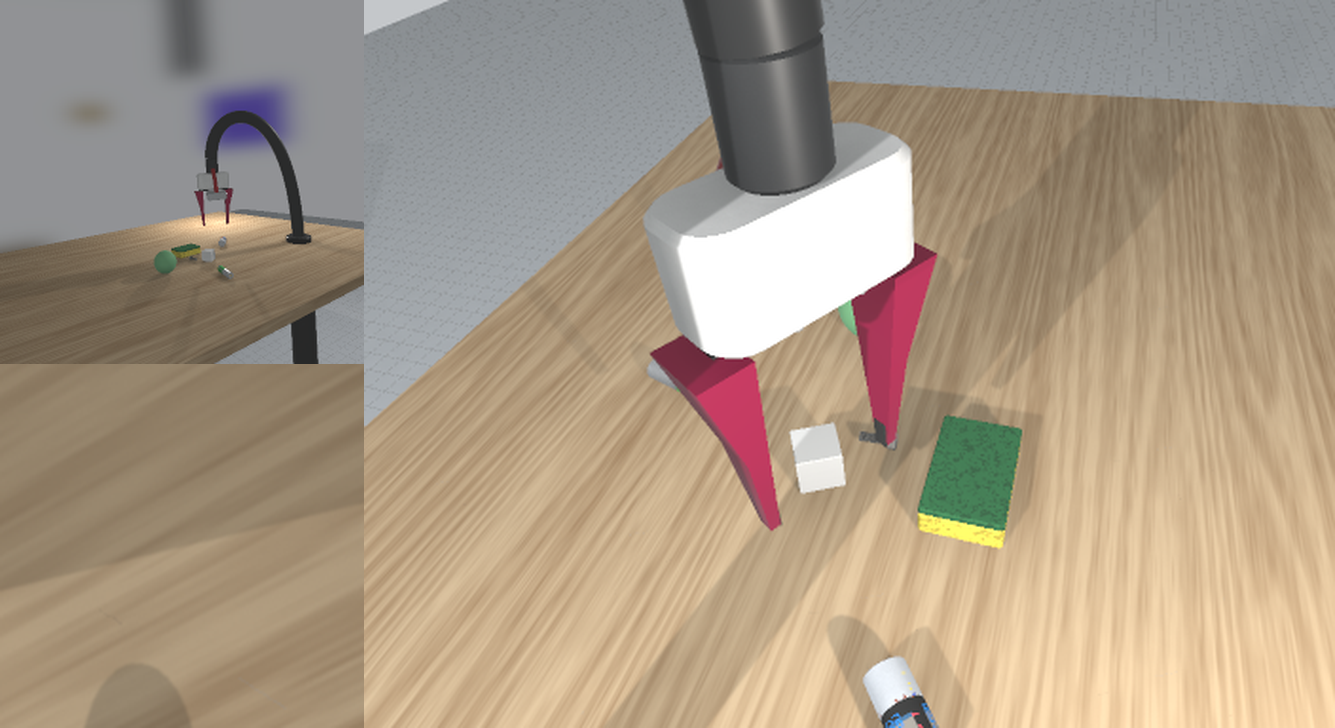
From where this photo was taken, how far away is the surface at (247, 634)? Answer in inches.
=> 8.0 inches.
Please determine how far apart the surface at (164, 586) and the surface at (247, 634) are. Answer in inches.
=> 0.8 inches.
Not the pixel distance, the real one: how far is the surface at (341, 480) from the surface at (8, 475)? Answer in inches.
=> 2.8 inches.
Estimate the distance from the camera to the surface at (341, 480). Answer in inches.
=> 7.6 inches.
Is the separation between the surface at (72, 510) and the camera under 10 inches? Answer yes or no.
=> Yes.
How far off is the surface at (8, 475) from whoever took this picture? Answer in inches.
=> 7.8 inches.
